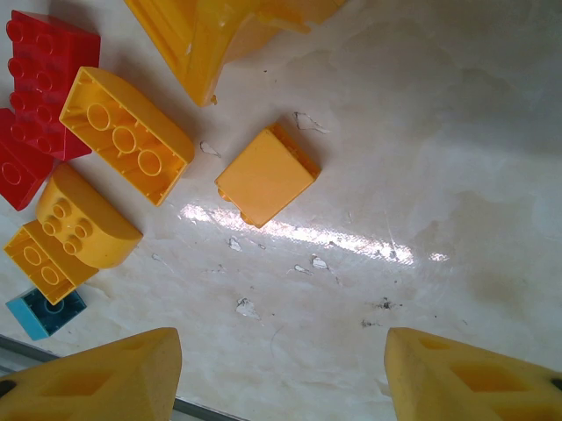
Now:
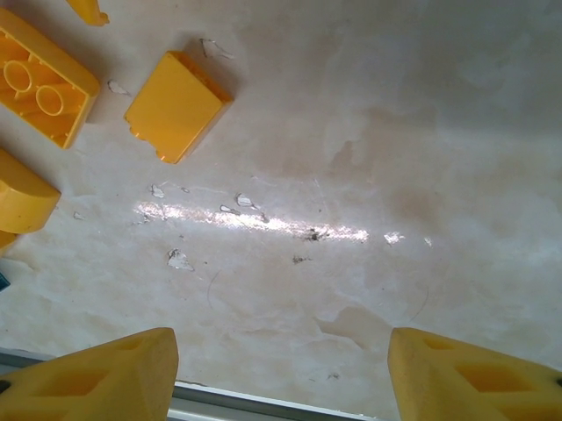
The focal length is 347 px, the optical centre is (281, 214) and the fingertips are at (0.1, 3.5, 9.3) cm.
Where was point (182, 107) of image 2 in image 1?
[273, 179]
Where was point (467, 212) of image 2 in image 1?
[556, 302]
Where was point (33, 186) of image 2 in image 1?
[120, 229]
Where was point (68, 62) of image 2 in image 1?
[169, 127]
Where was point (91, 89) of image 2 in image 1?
[188, 155]
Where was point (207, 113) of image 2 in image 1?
[297, 187]
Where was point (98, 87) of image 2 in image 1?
[192, 149]
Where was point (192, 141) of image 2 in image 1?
[278, 210]
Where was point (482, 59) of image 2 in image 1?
out of view
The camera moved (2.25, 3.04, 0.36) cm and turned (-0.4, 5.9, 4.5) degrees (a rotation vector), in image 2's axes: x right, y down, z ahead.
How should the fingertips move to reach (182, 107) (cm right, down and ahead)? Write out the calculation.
Same point in image 1: (273, 179)
Lens distortion: small
Without the rotation = (273, 179) rotated by (0.4, -5.9, -4.5) degrees = (234, 178)
Parallax in y = 178 − 107 = 71 px
Pixels from centre = 178 − 214 = -36 px
Depth = (focal length × move down − pixels from centre × move ahead) / parallax = (347 × 3.04 − (-36) × 0.36) / 71 = (1054.88 − (-12.96)) / 71 = 1067.84 / 71 = 15.0 cm
Right of the camera = (x − centre x) × depth / focal length = (182 − 281) × 15.0 / 347 = -4.3 cm
Down from the camera = (y − centre y) × depth / focal length = (107 − 214) × 15.0 / 347 = -4.6 cm
From the fingertips = (right, down, depth) − fingertips = (-4.3, -4.6, 15.0) − (0.1, 3.5, 9.3) = (-4.4, -8.1, 5.7) cm
If I closed now, would that point be between the fingertips? no
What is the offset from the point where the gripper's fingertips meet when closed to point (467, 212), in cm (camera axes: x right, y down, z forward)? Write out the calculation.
Same point in image 1: (556, 302)
Lens distortion: small
Without the rotation = (556, 302) rotated by (0.4, -5.9, -4.5) degrees = (507, 274)
Parallax in y = 274 − 212 = 62 px
Pixels from centre = 274 − 214 = 60 px
Depth = (focal length × move down − pixels from centre × move ahead) / parallax = (347 × 3.04 − 60 × 0.36) / 62 = (1054.88 − 21.6) / 62 = 1033.28 / 62 = 16.7 cm
Right of the camera = (x − centre x) × depth / focal length = (467 − 281) × 16.7 / 347 = 9.0 cm
Down from the camera = (y − centre y) × depth / focal length = (212 − 214) × 16.7 / 347 = -0.1 cm
From the fingertips = (right, down, depth) − fingertips = (9.0, -0.1, 16.7) − (0.1, 3.5, 9.3) = (8.9, -3.6, 7.4) cm
If I closed now, would that point be between the fingertips? no
